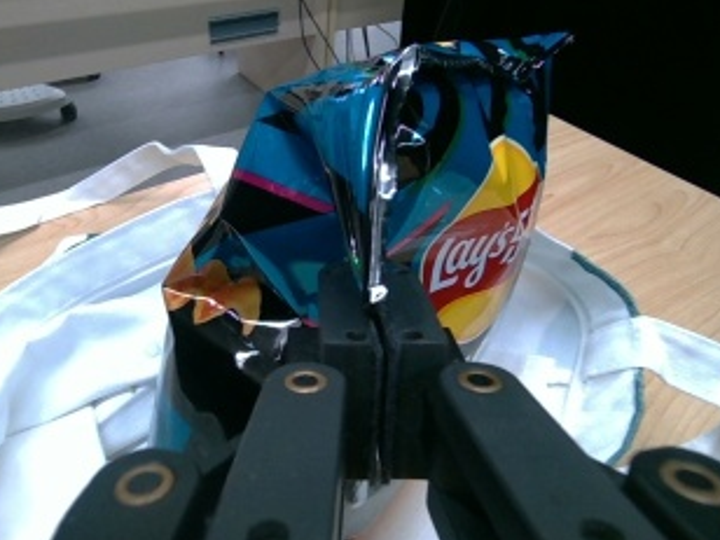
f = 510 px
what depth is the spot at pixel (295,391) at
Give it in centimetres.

6.9

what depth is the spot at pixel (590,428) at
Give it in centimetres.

19.5

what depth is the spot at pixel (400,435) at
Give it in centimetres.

8.4

